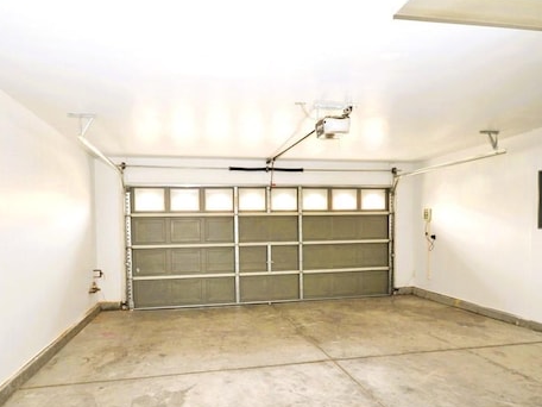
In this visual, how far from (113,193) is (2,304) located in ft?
9.45

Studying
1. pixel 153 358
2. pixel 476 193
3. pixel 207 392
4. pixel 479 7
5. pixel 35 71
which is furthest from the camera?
pixel 476 193

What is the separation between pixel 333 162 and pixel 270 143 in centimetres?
193

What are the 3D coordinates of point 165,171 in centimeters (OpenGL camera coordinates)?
(-174, 51, -525)

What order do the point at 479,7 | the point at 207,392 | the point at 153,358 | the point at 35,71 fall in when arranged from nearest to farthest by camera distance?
1. the point at 479,7
2. the point at 35,71
3. the point at 207,392
4. the point at 153,358

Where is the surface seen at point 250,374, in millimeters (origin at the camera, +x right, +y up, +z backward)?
(-195, -1554, -2892)

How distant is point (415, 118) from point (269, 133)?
1.59 meters

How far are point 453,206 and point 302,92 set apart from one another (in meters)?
3.93

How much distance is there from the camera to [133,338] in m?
3.79

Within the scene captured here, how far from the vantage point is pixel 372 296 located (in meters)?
6.00

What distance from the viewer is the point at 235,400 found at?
8.05ft

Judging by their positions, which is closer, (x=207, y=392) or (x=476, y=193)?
(x=207, y=392)

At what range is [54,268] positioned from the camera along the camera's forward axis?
11.1 feet

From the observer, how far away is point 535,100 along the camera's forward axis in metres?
3.08

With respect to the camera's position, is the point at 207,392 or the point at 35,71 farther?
the point at 207,392

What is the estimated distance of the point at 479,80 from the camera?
256 centimetres

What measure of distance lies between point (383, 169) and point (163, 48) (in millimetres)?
5039

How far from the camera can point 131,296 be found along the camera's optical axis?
5089 mm

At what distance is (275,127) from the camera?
364cm

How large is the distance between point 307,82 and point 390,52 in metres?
0.61

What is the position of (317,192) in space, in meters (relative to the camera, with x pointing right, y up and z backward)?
(0.84, 0.20, -5.89)

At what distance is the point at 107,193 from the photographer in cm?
505

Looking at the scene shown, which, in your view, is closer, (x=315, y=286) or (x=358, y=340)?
(x=358, y=340)
